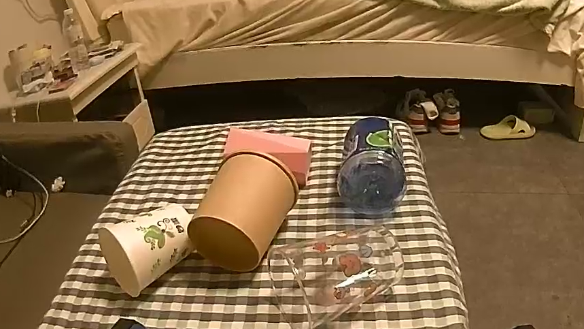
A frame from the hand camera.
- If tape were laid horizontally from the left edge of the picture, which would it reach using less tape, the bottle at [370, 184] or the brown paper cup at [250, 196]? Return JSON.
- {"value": "the brown paper cup"}
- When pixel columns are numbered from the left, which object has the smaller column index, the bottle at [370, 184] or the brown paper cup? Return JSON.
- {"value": "the brown paper cup"}
